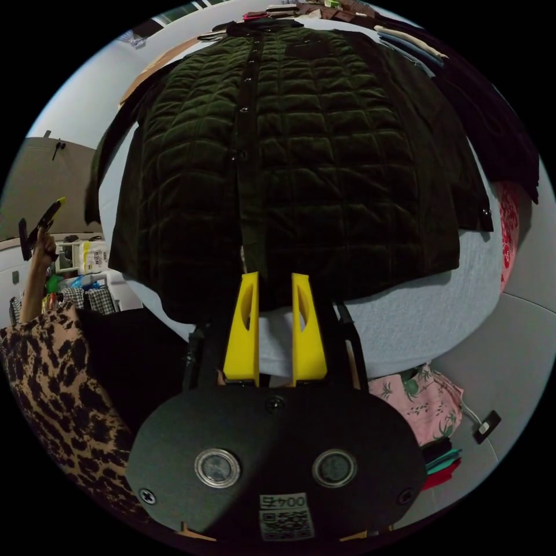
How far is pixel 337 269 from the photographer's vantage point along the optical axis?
0.540 ft

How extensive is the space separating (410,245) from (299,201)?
0.132m

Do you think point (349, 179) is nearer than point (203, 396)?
No

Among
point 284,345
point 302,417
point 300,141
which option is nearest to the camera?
point 302,417

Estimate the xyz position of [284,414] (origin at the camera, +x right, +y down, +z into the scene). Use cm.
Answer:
(0.2, 4.1, 4.2)

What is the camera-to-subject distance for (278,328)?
0.635 ft

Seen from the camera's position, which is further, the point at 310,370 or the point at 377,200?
the point at 377,200

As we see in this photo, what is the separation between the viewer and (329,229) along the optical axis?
156 mm

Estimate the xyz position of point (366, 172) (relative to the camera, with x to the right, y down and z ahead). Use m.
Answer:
(0.093, -0.117, 0.132)

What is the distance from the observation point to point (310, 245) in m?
0.164

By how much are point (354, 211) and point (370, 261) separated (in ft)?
0.181

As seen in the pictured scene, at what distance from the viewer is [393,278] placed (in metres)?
0.156

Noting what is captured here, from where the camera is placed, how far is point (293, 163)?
0.145 metres

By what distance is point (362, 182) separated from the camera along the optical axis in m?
0.136

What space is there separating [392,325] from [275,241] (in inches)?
6.68

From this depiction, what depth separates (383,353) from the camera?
0.558ft

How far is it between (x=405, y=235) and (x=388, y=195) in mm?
47

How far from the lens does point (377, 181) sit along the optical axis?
0.432 ft

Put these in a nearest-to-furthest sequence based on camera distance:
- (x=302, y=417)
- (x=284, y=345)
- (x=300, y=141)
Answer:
(x=302, y=417) → (x=300, y=141) → (x=284, y=345)

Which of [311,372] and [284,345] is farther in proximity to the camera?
[284,345]

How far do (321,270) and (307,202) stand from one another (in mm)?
73

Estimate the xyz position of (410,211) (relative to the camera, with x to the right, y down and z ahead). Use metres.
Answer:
(0.145, -0.081, 0.131)

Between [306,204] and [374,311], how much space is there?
0.465ft
